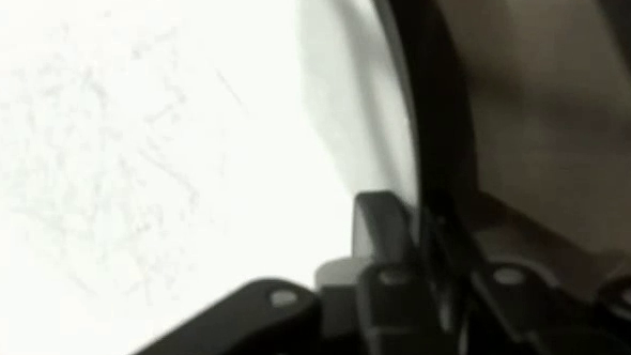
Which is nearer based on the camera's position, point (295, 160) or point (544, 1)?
point (544, 1)

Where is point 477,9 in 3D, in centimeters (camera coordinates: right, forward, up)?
(3.4, 16.7, 3.5)

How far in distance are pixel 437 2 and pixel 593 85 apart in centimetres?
3.8

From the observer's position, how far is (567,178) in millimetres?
163

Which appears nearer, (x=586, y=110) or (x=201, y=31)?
(x=586, y=110)

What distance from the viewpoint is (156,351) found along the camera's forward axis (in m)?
0.109

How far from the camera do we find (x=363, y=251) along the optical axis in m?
0.154

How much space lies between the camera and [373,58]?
0.164 m

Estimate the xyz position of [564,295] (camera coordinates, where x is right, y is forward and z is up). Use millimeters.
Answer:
(40, 129, -19)

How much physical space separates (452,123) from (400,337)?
0.082m

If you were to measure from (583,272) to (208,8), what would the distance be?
0.347 feet

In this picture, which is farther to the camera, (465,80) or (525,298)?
(465,80)

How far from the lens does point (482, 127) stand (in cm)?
17.4

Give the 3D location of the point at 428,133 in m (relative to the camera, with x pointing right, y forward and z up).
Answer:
(0.026, 0.183, 0.010)

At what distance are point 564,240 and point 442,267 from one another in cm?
2.7

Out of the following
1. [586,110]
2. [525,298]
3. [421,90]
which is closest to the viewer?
[525,298]

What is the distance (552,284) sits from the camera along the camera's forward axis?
13.1 centimetres

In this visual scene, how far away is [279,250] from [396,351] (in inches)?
3.86

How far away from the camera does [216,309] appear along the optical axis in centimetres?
12.0

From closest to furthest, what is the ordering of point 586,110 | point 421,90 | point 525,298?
point 525,298, point 586,110, point 421,90

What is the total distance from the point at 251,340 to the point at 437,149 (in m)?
0.086

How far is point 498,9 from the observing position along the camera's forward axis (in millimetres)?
164

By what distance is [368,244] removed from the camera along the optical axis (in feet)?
0.495
